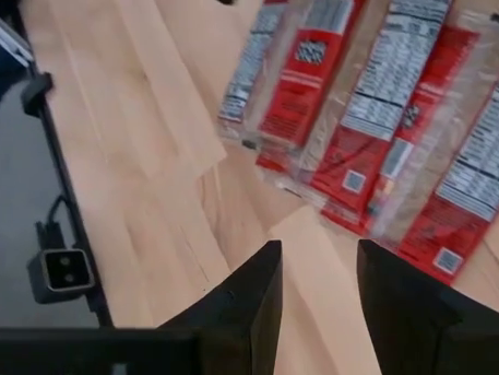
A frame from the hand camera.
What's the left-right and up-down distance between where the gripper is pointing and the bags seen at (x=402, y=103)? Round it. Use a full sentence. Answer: The gripper is lined up with the bags seen at (x=402, y=103) once it moves 7 cm to the right and 3 cm up.
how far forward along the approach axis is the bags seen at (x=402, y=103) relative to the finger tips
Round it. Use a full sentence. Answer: The approach-axis offset between the TCP and the bags seen at (x=402, y=103) is 14 cm.
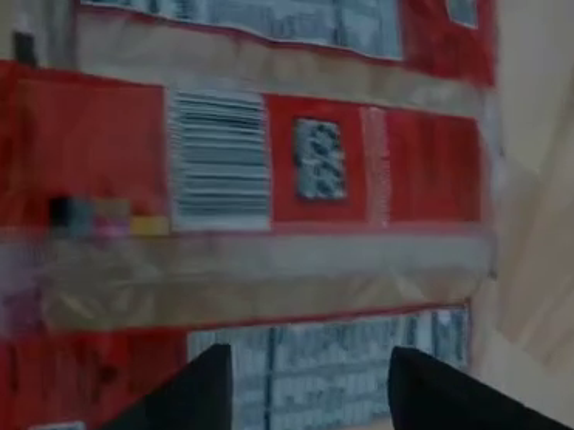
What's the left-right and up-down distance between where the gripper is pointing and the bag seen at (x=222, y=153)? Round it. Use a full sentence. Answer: The gripper is lined up with the bag once it moves 2 cm to the left and 4 cm up.
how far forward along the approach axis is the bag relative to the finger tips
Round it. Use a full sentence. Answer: The approach-axis offset between the TCP and the bag is 4 cm.
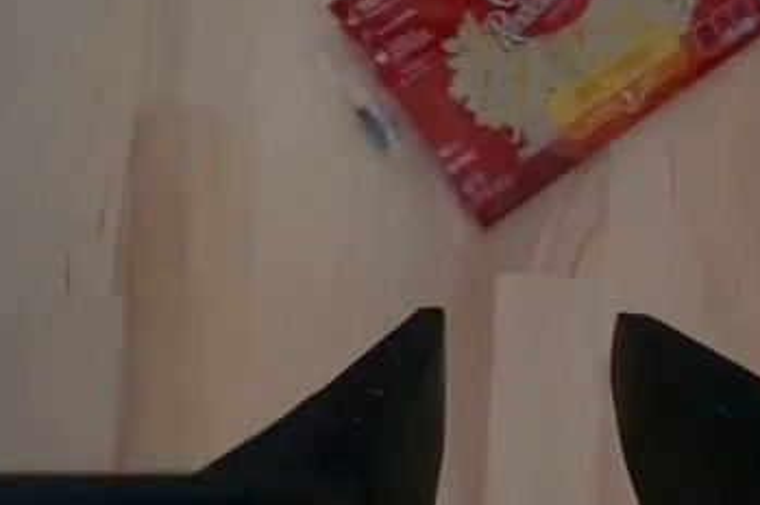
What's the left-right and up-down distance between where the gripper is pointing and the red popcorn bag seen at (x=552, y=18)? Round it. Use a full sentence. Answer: The gripper is lined up with the red popcorn bag once it moves 2 cm to the right and 4 cm up.
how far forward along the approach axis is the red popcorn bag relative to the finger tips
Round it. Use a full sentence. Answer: The approach-axis offset between the TCP and the red popcorn bag is 21 cm.
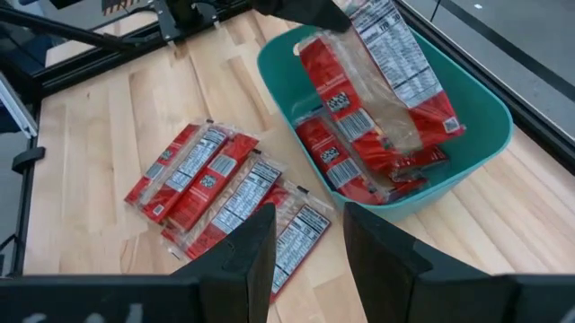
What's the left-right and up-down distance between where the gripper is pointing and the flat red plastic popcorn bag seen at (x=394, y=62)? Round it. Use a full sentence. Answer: The gripper is lined up with the flat red plastic popcorn bag seen at (x=394, y=62) once it moves 10 cm to the right and 5 cm up.
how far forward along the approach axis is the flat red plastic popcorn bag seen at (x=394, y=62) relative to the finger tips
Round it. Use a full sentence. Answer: The approach-axis offset between the TCP and the flat red plastic popcorn bag seen at (x=394, y=62) is 20 cm.
